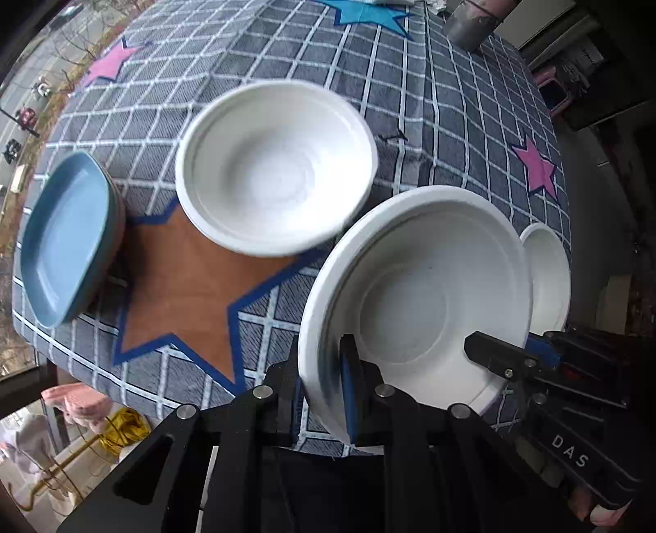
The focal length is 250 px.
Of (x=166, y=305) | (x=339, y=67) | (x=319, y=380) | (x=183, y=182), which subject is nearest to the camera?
(x=319, y=380)

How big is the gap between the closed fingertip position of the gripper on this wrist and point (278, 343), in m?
0.05

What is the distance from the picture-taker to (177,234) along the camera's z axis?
0.16 metres

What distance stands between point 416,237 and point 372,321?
52 mm

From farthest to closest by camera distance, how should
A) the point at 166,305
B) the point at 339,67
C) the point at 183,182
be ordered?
1. the point at 339,67
2. the point at 166,305
3. the point at 183,182

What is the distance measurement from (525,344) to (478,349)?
0.102ft

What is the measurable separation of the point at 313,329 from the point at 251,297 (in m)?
0.10

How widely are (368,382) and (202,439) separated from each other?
0.199 ft

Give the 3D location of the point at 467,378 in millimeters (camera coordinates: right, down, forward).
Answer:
(87, 59, 125)

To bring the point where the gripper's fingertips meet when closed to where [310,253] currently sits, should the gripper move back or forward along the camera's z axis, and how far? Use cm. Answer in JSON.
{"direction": "forward", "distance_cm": 4.7}

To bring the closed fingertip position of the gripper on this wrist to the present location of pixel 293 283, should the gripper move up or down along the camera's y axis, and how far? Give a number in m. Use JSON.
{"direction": "up", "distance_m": 0.032}

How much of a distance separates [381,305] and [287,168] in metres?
0.12

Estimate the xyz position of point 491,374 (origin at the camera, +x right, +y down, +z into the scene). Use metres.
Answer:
(0.101, 0.056, 0.118)

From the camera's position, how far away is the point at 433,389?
131mm

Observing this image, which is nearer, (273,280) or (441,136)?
(273,280)

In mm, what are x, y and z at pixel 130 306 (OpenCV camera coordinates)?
(-149, 21, 154)

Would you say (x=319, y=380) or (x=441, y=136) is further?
(x=441, y=136)

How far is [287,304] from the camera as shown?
0.17m

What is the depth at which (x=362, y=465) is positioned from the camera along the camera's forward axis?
0.17 metres

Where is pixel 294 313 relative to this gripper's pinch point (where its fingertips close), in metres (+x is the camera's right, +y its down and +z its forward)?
(-0.019, -0.011, 0.045)

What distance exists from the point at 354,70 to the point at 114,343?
0.33m

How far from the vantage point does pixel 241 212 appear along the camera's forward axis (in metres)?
0.17

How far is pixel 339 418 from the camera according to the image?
98 mm

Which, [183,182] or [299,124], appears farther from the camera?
[299,124]

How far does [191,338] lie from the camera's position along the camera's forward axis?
0.533 feet

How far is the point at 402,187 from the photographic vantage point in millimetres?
186

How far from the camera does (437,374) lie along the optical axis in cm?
13.6
